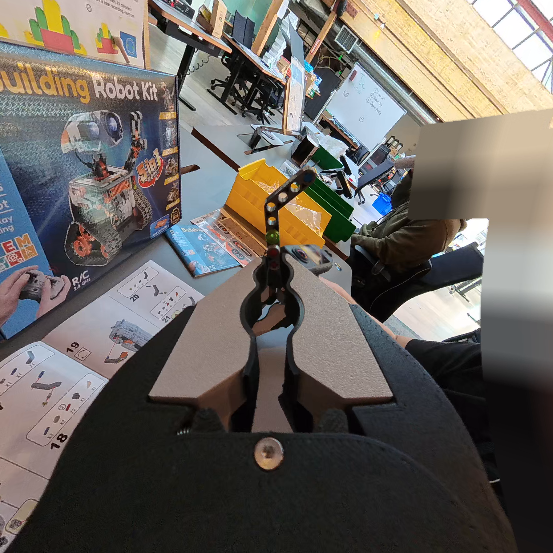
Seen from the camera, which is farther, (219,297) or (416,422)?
(219,297)

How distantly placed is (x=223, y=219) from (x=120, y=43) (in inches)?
13.16

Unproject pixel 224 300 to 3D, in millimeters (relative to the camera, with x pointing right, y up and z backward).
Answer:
(-21, -10, -98)

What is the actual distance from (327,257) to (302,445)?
12.07 inches

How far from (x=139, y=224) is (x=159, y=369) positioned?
1.154 ft

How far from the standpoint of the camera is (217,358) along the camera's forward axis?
0.07 m

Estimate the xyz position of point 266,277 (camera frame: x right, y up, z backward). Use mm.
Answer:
(-6, -1, -130)

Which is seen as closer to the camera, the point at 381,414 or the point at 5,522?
the point at 381,414

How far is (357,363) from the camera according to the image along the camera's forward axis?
0.237 feet

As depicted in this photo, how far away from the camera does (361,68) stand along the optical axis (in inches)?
125.78

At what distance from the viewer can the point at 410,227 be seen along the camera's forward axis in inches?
41.47

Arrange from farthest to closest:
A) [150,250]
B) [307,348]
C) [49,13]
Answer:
[150,250], [49,13], [307,348]

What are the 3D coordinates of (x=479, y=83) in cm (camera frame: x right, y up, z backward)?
(394.0, 372.7, -489.5)

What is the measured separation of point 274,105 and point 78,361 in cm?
497.2

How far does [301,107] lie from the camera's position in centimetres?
143.2

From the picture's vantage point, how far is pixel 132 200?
1.104ft

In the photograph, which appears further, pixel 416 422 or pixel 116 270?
pixel 116 270

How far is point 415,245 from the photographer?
40.70 inches

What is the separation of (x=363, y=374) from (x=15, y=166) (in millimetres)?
291

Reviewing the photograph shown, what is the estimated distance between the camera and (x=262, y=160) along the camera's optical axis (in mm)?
760

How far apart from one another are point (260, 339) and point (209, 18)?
3.32 m

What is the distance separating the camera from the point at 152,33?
4.00m

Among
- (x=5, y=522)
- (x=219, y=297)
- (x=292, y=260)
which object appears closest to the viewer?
(x=219, y=297)
